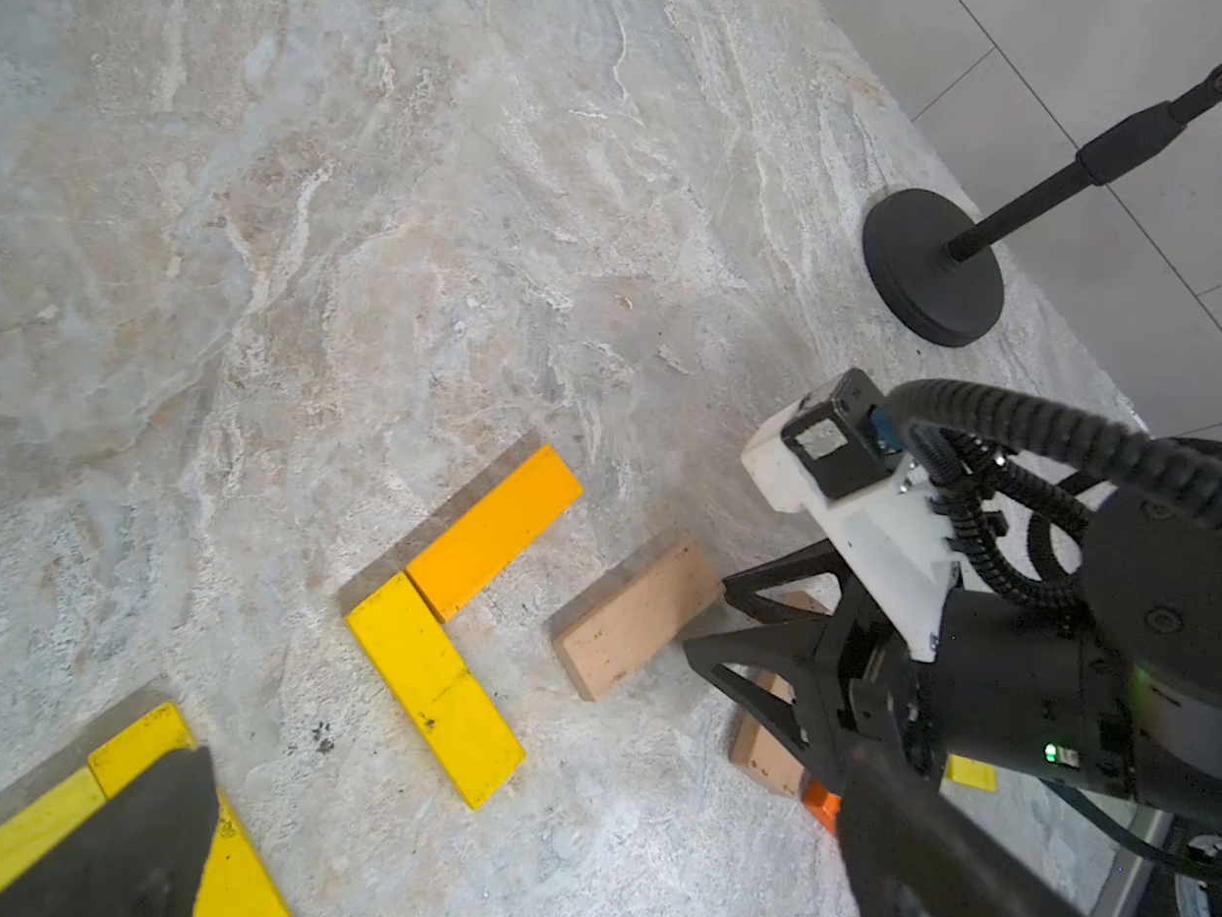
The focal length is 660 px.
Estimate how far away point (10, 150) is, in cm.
29.7
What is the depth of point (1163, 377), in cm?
53.4
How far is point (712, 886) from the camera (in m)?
0.29
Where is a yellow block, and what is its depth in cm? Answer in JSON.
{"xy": [446, 702], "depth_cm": 26.9}
